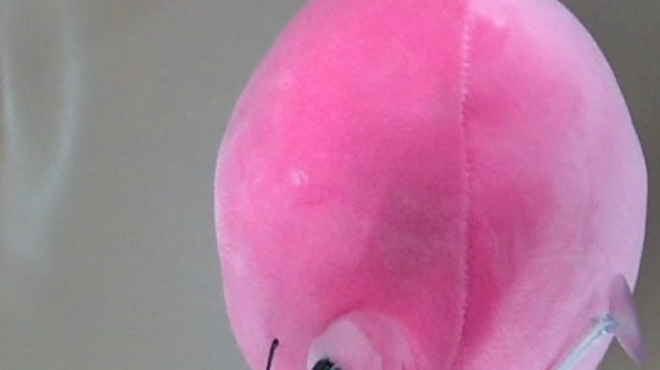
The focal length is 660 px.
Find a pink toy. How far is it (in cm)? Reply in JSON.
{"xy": [431, 170], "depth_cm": 15.9}
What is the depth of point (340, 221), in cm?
15.8
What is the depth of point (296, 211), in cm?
16.0
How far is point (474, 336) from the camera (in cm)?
15.6
